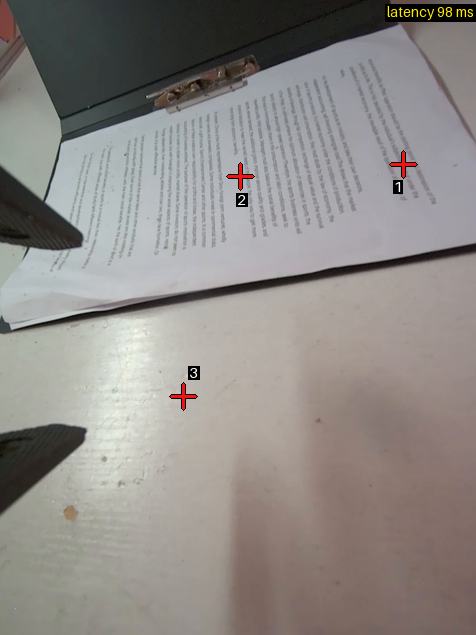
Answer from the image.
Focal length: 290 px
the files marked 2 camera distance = 22.5 cm.
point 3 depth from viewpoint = 15.1 cm.
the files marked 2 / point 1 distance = 10.3 cm.
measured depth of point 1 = 19.4 cm.
